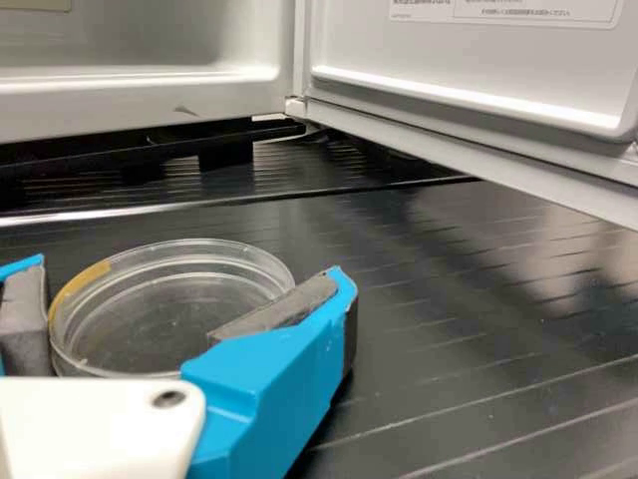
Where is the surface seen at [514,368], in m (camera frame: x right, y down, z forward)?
(0.078, 0.052, 0.177)

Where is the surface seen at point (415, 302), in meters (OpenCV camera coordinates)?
(0.048, 0.032, 0.217)

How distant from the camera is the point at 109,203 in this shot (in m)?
0.315

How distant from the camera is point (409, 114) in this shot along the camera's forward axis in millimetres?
311

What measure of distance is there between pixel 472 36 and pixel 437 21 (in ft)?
0.099

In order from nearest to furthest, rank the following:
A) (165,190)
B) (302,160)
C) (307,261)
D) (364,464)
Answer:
(364,464)
(307,261)
(165,190)
(302,160)

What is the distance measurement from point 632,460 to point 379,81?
0.265 meters

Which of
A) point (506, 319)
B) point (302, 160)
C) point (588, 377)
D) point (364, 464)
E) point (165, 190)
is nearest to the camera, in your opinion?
point (364, 464)

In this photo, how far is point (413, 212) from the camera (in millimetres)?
324

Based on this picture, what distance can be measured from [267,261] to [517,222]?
0.194 metres

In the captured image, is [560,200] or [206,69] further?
[206,69]

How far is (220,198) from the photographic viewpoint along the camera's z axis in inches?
13.18

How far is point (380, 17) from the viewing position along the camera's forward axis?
320 millimetres

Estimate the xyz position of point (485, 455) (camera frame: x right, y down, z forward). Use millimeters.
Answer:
(53, 68, 140)

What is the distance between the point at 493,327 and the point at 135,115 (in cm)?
29.4

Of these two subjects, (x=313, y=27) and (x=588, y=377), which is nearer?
(x=588, y=377)

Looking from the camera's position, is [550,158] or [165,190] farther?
[165,190]

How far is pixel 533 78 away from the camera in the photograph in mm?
231

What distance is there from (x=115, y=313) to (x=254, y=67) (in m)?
0.328

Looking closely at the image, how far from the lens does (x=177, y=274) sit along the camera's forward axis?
8.57 inches

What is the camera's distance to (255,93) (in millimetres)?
422

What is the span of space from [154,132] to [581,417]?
34.0cm

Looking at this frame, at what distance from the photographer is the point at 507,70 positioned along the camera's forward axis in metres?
0.242
